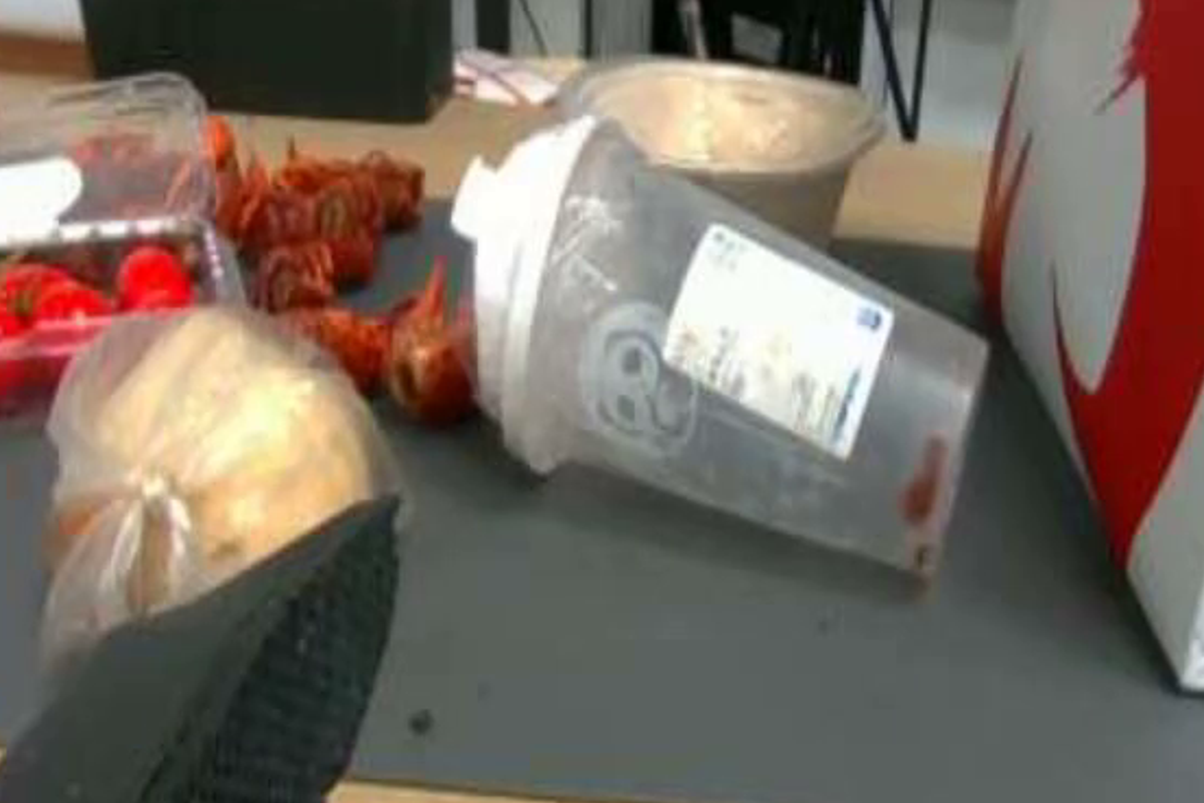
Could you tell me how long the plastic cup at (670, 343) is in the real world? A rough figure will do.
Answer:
About 6 inches.
